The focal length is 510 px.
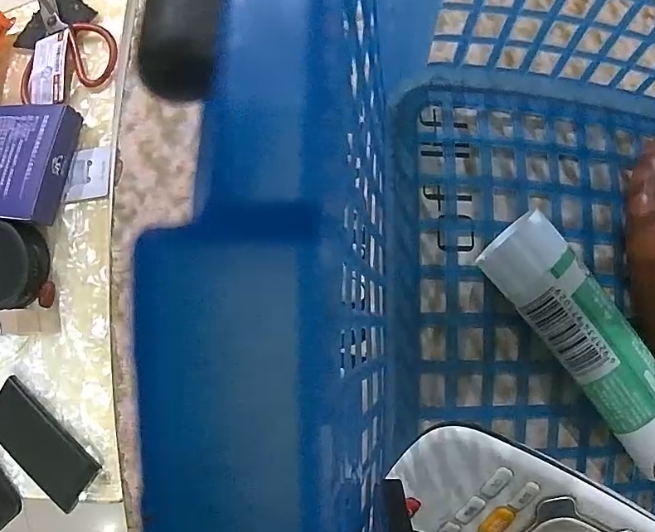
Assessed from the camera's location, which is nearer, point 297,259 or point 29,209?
point 297,259

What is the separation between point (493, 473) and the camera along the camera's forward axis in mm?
139

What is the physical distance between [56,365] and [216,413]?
0.50 meters

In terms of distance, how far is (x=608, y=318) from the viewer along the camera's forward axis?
14.5 centimetres

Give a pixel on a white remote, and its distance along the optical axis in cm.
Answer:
(530,519), 13.5 cm

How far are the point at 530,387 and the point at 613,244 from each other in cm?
6.3

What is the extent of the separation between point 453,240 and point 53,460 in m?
0.45

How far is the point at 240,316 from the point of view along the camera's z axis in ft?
0.12

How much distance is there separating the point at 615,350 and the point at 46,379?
0.49m

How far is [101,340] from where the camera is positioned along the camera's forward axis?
0.46 m

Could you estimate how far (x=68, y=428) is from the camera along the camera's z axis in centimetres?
44.4

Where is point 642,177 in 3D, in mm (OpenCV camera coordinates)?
(115, -38, 162)

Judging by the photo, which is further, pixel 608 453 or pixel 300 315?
pixel 608 453

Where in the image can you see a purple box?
(12, 163)

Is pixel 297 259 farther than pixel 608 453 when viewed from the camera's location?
No

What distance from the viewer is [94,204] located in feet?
1.55

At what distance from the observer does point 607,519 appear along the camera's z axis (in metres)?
0.13

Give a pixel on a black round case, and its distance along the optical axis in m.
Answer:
(3,267), 0.423 m

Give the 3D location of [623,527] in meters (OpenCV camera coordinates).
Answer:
(0.097, 0.081, 0.129)

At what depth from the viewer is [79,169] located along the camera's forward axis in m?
0.47

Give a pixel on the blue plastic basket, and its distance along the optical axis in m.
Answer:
(264, 312), 0.038 m

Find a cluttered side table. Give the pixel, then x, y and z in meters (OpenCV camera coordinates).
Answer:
(90,312), at (-0.231, 0.037, 0.460)
